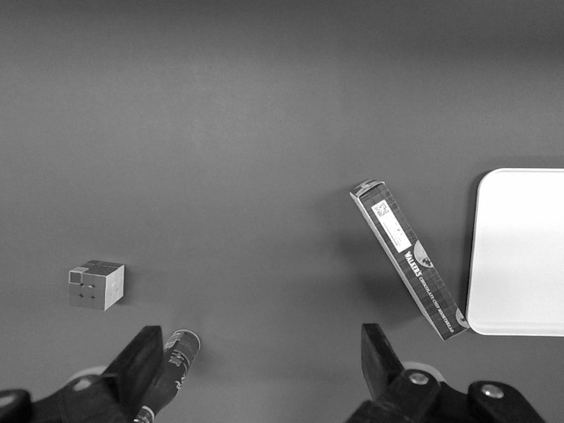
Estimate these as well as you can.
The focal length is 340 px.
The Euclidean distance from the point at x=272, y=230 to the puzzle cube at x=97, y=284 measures 26.2 cm.
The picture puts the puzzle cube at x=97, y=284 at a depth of 48.0 cm.
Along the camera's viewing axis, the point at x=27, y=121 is 51.4 cm out.
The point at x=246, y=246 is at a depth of 54.1 cm.
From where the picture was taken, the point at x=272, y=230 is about 53.7 cm away.
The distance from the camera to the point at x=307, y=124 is 50.9 cm.
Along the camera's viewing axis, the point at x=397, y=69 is 49.6 cm out.
